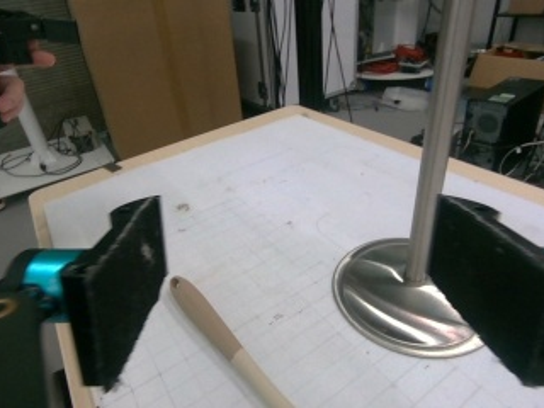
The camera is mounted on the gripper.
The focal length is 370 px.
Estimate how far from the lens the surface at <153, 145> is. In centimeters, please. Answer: 206.8 cm.
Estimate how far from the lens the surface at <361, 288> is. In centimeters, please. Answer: 35.6 cm.
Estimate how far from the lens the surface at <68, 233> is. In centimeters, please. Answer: 48.8 cm.
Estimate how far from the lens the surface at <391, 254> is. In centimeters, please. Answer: 39.1 cm.
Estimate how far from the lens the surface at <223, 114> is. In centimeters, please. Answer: 217.9 cm.
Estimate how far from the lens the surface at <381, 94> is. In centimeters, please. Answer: 289.4 cm.
